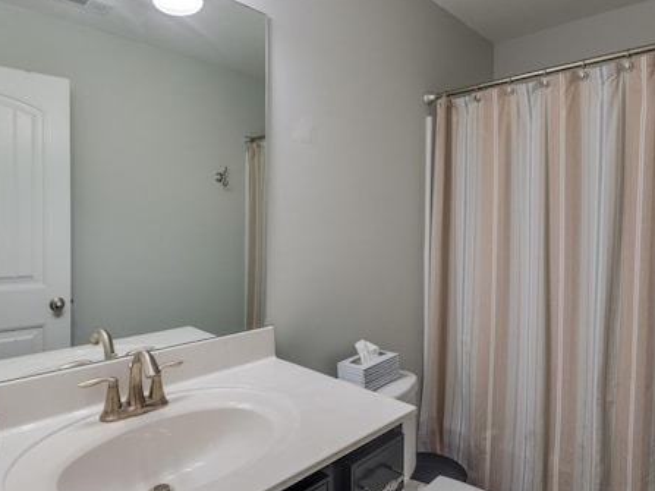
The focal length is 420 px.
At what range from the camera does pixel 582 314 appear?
5.24 feet

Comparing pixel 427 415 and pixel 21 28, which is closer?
pixel 21 28

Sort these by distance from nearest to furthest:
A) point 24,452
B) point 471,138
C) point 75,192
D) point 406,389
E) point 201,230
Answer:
point 24,452, point 75,192, point 201,230, point 406,389, point 471,138

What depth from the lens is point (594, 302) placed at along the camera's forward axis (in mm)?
1565

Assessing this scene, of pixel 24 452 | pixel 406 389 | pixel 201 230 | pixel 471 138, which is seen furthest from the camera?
pixel 471 138

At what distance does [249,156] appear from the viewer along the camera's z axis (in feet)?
4.25

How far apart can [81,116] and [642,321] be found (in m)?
1.80

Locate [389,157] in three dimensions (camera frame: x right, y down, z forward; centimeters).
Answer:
(25, -36, 175)

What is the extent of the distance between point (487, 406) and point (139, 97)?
1.73 meters

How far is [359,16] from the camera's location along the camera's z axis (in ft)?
5.19

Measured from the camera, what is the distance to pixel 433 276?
76.1 inches

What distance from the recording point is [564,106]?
159 cm

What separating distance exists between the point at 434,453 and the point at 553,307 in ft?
2.78

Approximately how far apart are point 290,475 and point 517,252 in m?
1.36

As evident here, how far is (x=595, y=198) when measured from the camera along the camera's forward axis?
5.09 feet

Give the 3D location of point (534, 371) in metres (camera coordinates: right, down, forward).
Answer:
(0.80, 0.49, 1.70)

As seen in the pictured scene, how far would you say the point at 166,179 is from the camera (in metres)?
1.14

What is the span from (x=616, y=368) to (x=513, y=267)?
0.48 metres

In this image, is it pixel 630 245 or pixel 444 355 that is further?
pixel 444 355

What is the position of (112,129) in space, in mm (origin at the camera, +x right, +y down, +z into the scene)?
(-543, -292, 1041)

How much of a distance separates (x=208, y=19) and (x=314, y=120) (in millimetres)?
446

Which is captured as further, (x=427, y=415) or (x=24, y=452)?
(x=427, y=415)

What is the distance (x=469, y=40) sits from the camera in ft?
7.28
